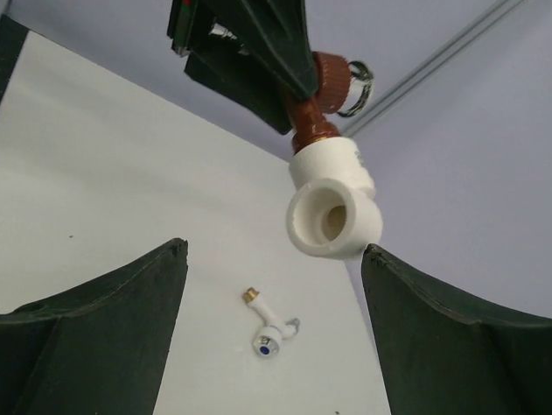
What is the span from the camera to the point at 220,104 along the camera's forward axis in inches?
31.02

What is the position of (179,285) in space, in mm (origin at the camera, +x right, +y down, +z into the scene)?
(-40, 33, 142)

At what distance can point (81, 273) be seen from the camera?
1.271 ft

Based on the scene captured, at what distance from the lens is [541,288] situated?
0.542 m

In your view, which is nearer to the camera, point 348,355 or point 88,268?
point 88,268

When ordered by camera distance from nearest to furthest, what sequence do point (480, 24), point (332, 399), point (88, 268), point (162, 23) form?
point (88, 268)
point (332, 399)
point (162, 23)
point (480, 24)

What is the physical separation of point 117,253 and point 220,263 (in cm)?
16.0

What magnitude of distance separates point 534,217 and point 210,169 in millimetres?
578

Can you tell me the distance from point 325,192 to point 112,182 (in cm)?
42.0

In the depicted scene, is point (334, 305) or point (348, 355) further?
point (334, 305)

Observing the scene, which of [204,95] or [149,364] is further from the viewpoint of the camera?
[204,95]

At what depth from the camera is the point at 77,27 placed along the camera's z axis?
603 mm

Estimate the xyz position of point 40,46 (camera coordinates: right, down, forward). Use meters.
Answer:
(-0.364, -0.248, 0.527)

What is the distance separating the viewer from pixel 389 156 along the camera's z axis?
0.819m

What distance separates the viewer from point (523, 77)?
643 millimetres

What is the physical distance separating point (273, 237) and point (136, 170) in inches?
11.10

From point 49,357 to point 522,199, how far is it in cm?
71.3

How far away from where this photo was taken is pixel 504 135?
25.28 inches

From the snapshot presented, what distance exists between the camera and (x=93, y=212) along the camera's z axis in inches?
17.22

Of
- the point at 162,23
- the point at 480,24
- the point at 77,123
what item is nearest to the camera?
the point at 77,123

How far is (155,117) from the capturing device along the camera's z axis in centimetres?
62.4

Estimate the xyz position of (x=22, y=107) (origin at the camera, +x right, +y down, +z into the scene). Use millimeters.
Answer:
(-335, -132, 449)

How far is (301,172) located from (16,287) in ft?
1.098
